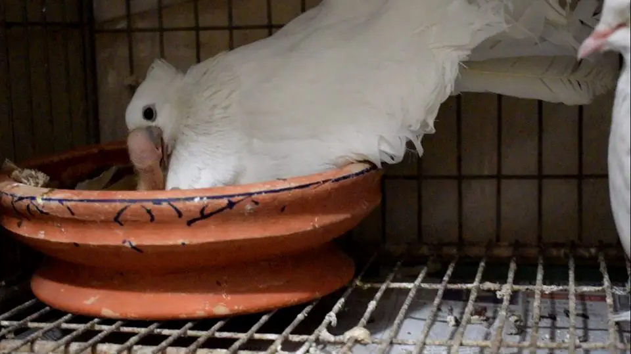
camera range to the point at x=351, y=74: 26.7 inches.
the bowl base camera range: 25.2 inches.
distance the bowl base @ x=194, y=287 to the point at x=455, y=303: 6.9 inches.
